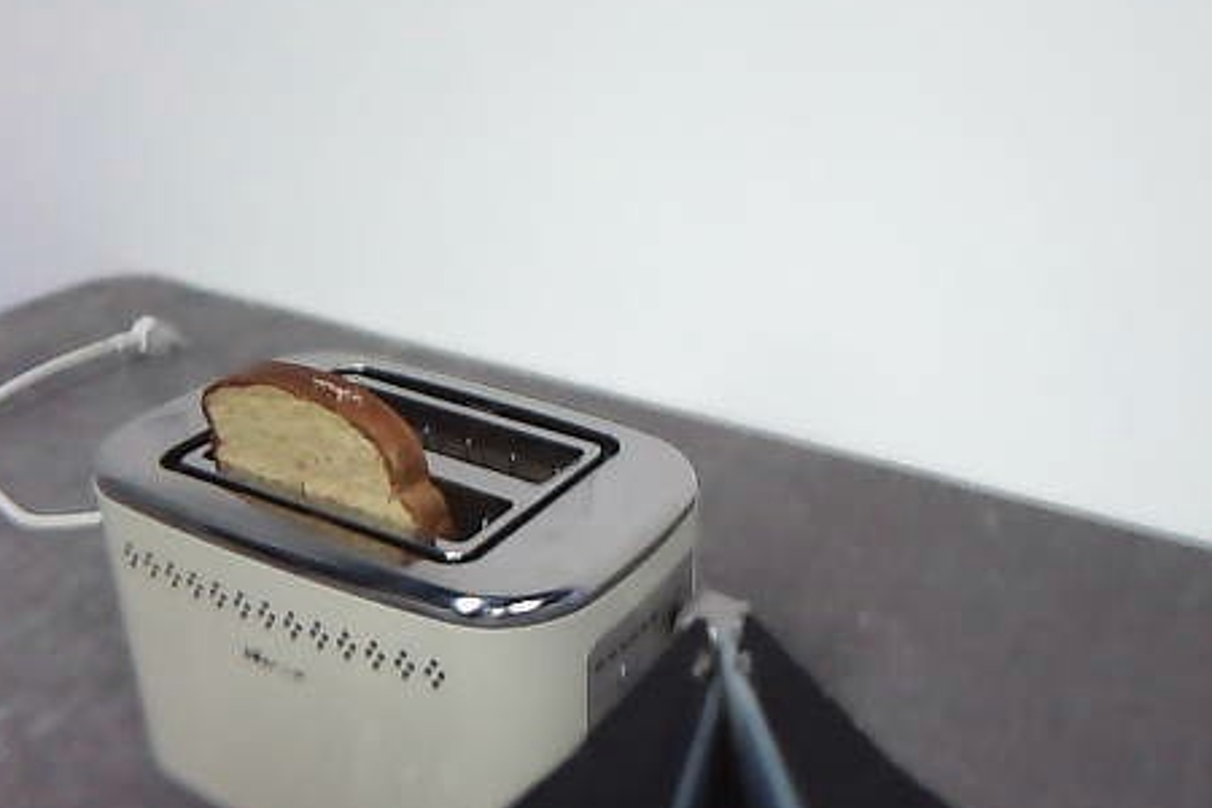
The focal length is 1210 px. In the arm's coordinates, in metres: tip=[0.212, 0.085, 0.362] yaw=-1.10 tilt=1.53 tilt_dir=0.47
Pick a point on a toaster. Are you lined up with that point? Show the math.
Toaster: at (394, 593)
Going straight down, the gripper lands: below the picture
Offset right in the picture ≈ -0.104 m
Offset up in the picture ≈ 0.276 m
Picture right, in the arm's axes = (cos(yaw), sin(yaw)) = (cos(-1.10), sin(-1.10)) = (0.454, -0.891)
Picture up, in the arm's axes = (-sin(yaw), cos(yaw)) = (0.891, 0.454)
Move = offset right * picture right + offset up * picture up = -0.104 * (0.454, -0.891) + 0.276 * (0.891, 0.454) = (0.199, 0.218) m
New position = tip + move = (0.212, 0.085) + (0.199, 0.218) = (0.411, 0.303) m
Distance to move = sqrt(0.199^2 + 0.218^2) = 0.295 m
Lined up (within 0.02 m)? 0.295 >= 0.02, so no
